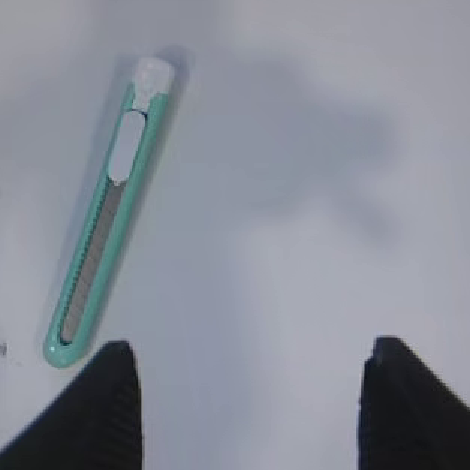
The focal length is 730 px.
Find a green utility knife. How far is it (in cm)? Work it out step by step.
Pixel: (83, 295)
Endpoints: (60, 367), (160, 60)
Size in the image = sqrt((160 - 60)^2 + (367 - 60)^2) = 323 px
Actual size: about 12.8 cm
Distance from the camera = focal length * actual size / size in the image = 730 * 12.8 / 323 = 28.9 cm
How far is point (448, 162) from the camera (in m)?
0.288
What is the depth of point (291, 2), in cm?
29.2
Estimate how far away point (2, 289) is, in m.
0.302
